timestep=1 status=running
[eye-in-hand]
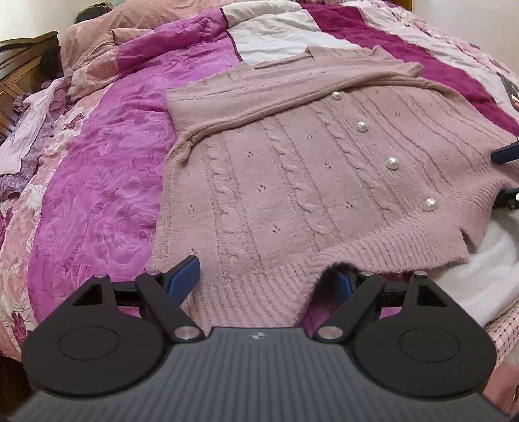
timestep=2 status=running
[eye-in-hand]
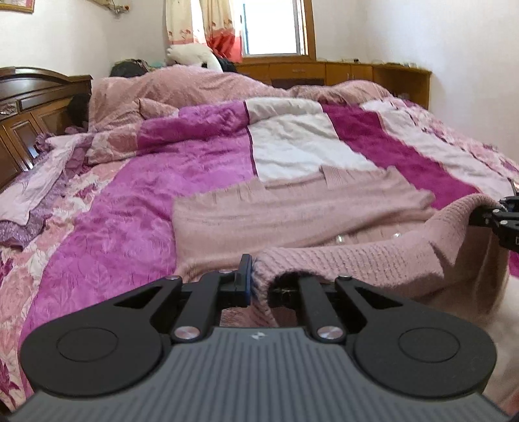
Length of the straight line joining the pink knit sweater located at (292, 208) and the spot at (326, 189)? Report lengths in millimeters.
I get 101 millimetres.
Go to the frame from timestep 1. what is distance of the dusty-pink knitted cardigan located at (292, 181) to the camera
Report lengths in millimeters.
It's about 219 millimetres away.
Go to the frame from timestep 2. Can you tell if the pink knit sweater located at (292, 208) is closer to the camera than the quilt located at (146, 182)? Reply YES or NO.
YES
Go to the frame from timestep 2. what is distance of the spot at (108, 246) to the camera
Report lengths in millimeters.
About 344 millimetres from the camera.
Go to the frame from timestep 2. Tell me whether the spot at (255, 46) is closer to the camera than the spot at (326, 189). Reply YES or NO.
NO
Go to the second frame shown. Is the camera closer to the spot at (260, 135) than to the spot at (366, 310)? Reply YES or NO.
NO
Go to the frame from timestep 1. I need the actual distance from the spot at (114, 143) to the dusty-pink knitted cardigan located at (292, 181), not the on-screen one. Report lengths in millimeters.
Roughly 301 millimetres.
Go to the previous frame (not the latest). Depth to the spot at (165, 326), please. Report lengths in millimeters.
It's roughly 61 millimetres from the lens.
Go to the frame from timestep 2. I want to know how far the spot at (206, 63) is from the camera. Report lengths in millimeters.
2036 millimetres.
